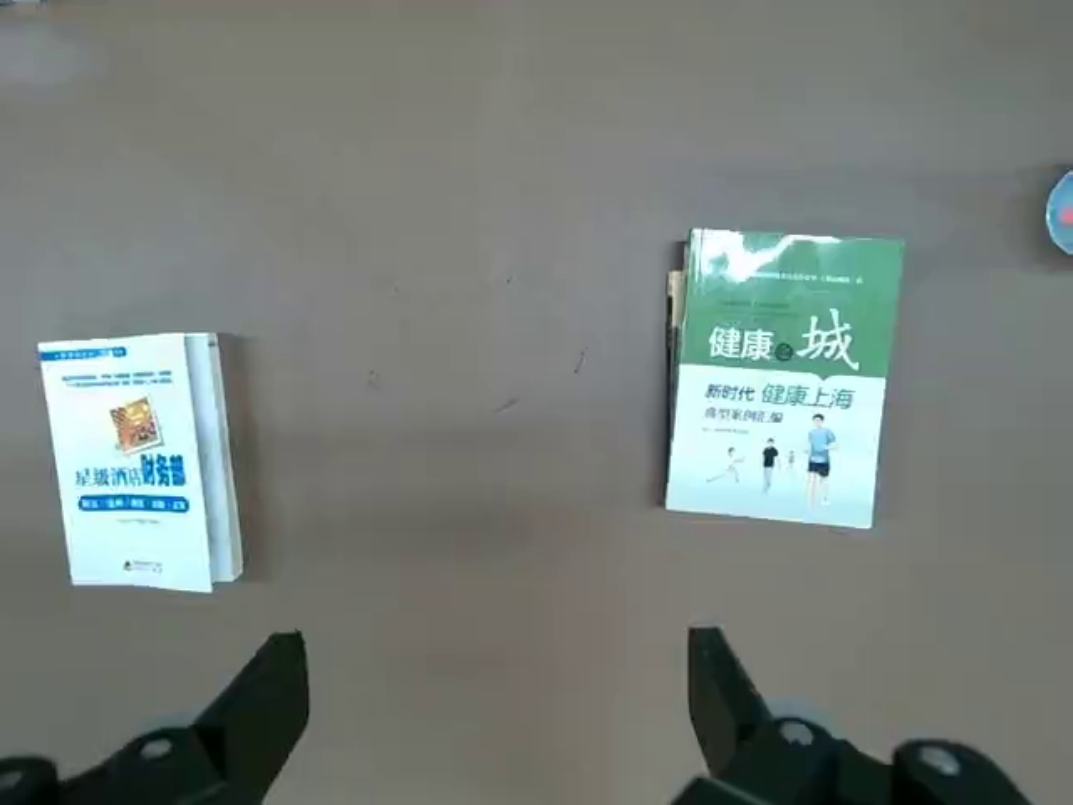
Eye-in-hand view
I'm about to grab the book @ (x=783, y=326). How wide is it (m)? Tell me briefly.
The real-world width of the book @ (x=783, y=326) is close to 0.176 m.

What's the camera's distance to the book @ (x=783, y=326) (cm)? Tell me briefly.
The range from the camera to the book @ (x=783, y=326) is 53.7 cm.

